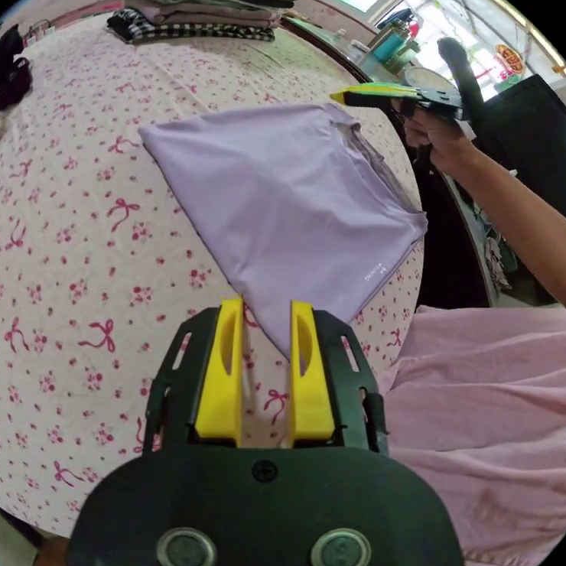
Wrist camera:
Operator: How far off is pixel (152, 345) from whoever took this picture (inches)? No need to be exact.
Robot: about 6 inches
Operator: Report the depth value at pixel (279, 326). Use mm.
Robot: about 199 millimetres
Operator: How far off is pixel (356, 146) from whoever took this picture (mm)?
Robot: about 344 millimetres
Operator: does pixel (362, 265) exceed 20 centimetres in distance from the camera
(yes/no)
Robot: yes
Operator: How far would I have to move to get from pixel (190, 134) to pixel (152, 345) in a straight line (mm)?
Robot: about 234 millimetres
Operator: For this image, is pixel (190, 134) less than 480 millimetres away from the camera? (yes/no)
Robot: yes
